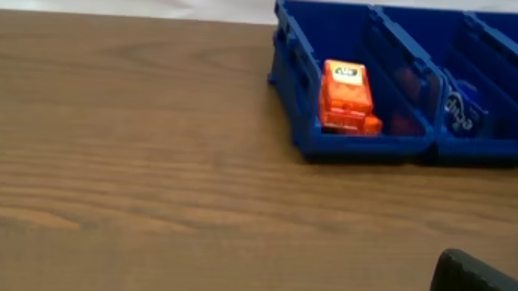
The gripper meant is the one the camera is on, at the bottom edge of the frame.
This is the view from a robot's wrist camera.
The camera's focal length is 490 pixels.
How far off are the gripper fingertips from the orange candy at 349,98? -> ~336 millimeters
Measure the gap from the fingertips to the tray at 499,146. -> ~375 millimeters
